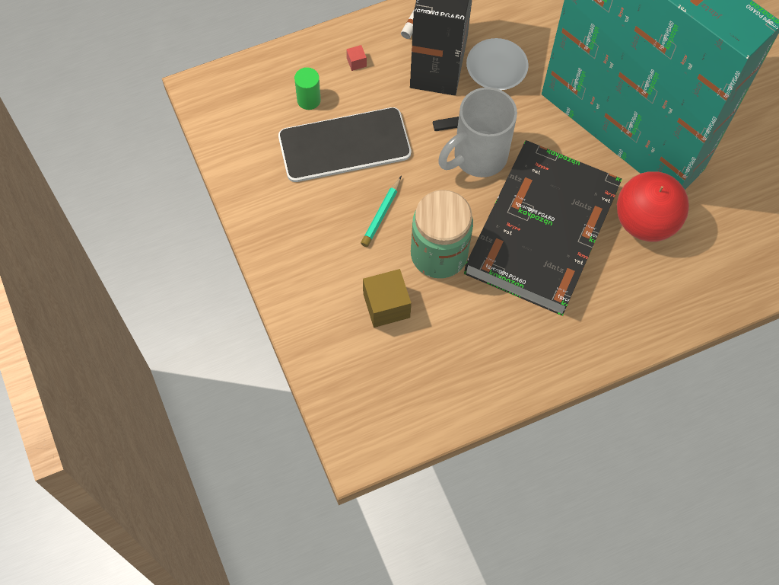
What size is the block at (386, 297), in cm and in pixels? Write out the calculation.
True size ~ 5.7 cm
Edge pixels: (380, 274), (393, 321)
Size in the image = sqrt((393 - 380)**2 + (321 - 274)**2) = 49 px
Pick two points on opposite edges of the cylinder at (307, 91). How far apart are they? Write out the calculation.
True size ~ 5.3 cm
Edge pixels: (306, 68), (309, 109)
Size in the image = sqrt((309 - 306)**2 + (109 - 68)**2) = 41 px
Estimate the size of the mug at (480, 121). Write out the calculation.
True size ~ 11.0 cm
Edge pixels: (469, 174), (488, 88)
Size in the image = sqrt((488 - 469)**2 + (174 - 88)**2) = 88 px
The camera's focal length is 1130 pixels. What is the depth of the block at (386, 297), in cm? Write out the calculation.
Depth = focal length * true size / size in the image = 1130 * 5.7 / 49 = 131.4 cm
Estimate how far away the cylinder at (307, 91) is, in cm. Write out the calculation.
Depth = focal length * true size / size in the image = 1130 * 5.3 / 41 = 146.1 cm
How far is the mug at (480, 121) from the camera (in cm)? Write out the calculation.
Depth = focal length * true size / size in the image = 1130 * 11.0 / 88 = 141.2 cm
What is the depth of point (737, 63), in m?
1.132
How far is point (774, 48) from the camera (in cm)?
148.2
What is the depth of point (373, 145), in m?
1.408
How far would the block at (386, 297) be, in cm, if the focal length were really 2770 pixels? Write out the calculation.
Depth = focal length * true size / size in the image = 2770 * 5.7 / 49 = 322.2 cm
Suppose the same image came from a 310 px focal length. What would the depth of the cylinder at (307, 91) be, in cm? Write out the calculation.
Depth = focal length * true size / size in the image = 310 * 5.3 / 41 = 40.1 cm
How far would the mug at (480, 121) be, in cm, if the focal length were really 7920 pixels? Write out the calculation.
Depth = focal length * true size / size in the image = 7920 * 11.0 / 88 = 990.0 cm
